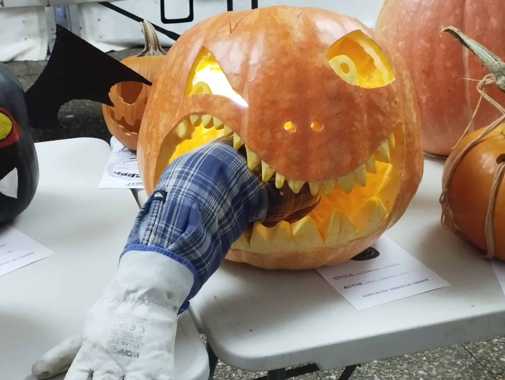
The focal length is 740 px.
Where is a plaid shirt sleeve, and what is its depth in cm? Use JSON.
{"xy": [209, 209], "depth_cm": 107.2}
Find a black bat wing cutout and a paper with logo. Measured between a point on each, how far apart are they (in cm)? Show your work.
Black bat wing cutout: pixel (75, 77), depth ≈ 137.5 cm
Paper with logo: pixel (381, 275), depth ≈ 126.4 cm
Gap in the image plane ≈ 65.0 cm
Depth gap = 137.5 - 126.4 = 11.1 cm
Total distance = sqrt(gap in the image plane^2 + depth gap^2) = sqrt(65.0^2 + 11.1^2) = 65.9 cm
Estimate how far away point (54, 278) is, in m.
1.24
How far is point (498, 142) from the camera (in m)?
1.31
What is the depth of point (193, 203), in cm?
105.4
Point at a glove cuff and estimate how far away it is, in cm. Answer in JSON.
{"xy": [152, 279], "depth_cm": 98.9}
